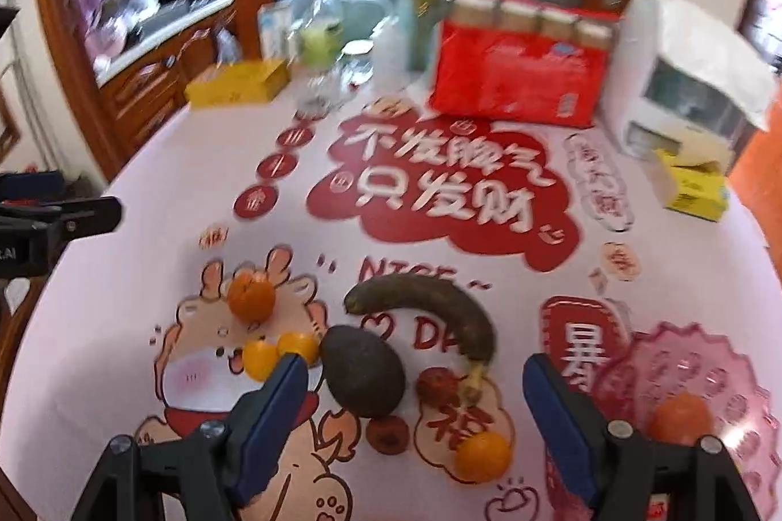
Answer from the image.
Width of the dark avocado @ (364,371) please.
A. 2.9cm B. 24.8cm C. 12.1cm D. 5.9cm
D
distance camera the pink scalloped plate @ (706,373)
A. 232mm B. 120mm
A
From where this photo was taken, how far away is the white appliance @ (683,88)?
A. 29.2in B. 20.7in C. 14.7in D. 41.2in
C
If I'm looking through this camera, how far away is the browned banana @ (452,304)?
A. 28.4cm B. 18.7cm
A
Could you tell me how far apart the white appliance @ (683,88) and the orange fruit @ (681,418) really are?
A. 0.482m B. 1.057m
A
